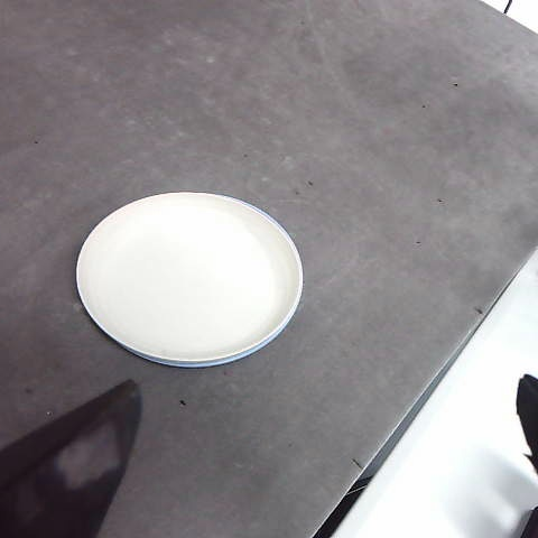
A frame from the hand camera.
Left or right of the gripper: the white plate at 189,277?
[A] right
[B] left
B

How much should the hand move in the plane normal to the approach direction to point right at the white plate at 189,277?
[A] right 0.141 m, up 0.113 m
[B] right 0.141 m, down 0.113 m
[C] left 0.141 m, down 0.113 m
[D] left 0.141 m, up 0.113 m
C

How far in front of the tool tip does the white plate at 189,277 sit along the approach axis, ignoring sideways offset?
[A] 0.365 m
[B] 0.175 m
A

